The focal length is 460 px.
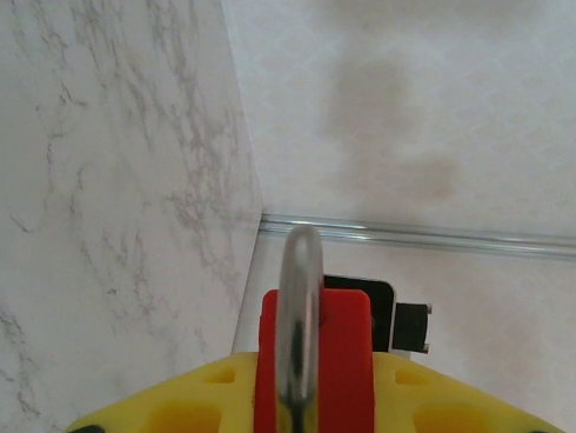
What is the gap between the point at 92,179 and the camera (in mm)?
342

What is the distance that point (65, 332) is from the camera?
322 millimetres

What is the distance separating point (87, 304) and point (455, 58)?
0.515 m

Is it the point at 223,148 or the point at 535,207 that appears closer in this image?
the point at 223,148

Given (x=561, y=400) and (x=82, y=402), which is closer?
(x=82, y=402)

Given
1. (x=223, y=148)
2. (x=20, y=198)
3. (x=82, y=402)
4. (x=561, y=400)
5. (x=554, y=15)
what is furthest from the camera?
(x=561, y=400)

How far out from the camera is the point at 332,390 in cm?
7.5

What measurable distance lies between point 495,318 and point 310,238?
0.851 meters

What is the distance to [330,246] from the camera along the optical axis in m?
0.933

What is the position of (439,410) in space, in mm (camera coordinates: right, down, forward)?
(24, 30, 69)

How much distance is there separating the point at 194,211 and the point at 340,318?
1.599 feet

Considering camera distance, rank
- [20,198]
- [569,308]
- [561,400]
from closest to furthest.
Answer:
[20,198], [561,400], [569,308]

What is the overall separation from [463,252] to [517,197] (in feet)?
0.534

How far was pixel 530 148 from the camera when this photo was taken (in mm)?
689

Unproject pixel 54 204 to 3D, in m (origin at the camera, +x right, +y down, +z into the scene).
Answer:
(-0.150, -0.008, 0.303)

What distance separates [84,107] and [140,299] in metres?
0.185

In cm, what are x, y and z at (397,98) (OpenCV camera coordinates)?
(15.8, -16.9, 66.0)

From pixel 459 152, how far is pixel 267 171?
33.5cm

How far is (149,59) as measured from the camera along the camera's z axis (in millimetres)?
416

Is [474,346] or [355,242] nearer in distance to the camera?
[474,346]

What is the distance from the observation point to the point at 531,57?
0.566m

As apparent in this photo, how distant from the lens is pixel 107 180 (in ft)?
1.187

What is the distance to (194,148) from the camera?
21.28 inches
